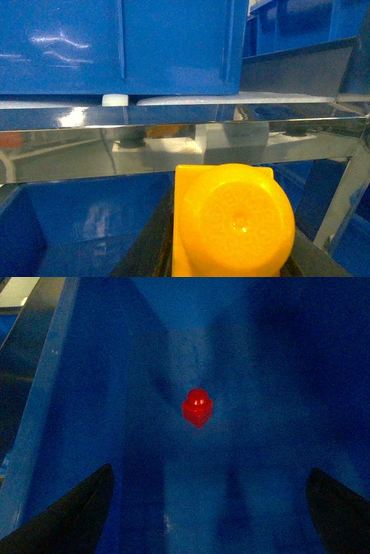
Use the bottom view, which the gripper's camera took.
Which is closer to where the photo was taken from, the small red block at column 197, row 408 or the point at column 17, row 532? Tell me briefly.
The point at column 17, row 532, it seems.

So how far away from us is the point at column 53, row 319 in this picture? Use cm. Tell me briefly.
About 21 cm from the camera.

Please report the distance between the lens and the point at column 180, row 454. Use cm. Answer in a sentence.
The depth is 32 cm.

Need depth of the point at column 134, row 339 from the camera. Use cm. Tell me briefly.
About 42 cm.

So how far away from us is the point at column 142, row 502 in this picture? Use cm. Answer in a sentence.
It's about 29 cm away.

